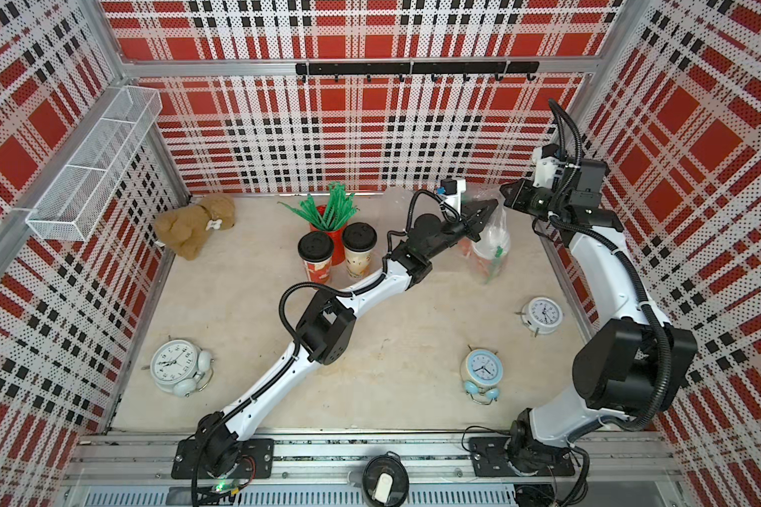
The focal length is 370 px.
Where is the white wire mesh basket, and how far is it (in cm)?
(76, 200), 70.9 cm
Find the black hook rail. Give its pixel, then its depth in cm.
(361, 68), 89.9 cm
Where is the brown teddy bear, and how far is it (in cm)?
(186, 230), 99.3 cm
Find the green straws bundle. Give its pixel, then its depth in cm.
(341, 206), 97.4 cm
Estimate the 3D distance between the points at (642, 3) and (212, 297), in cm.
122.1
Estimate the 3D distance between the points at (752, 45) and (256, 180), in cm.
116.9
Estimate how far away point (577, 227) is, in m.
0.580
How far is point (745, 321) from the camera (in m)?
0.609
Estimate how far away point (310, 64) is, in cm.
88.9
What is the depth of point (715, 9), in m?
0.652
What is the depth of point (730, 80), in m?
0.629
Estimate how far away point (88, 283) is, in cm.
81.4
